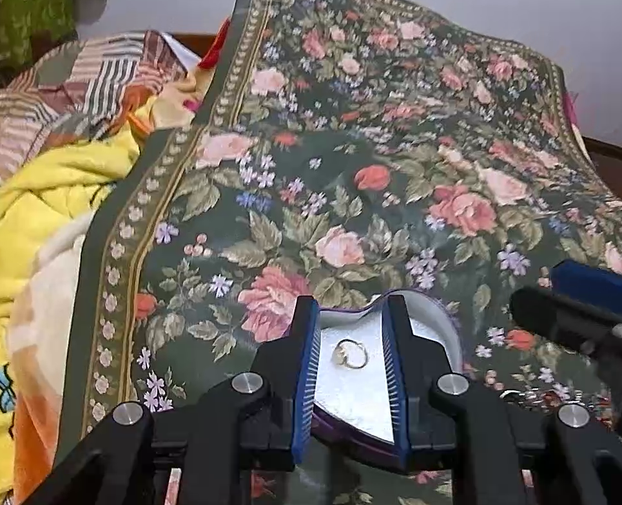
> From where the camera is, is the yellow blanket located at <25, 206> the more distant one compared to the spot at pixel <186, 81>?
no
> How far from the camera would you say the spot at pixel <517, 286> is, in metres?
Somewhere near 0.268 metres.
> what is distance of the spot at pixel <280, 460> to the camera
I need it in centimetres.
Approximately 7.2 centimetres.
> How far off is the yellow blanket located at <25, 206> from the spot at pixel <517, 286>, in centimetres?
44.7 centimetres
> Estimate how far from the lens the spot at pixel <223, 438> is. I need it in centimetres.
6.7 centimetres, roughly.
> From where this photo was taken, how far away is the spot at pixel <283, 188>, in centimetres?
Looks like 30.7 centimetres.
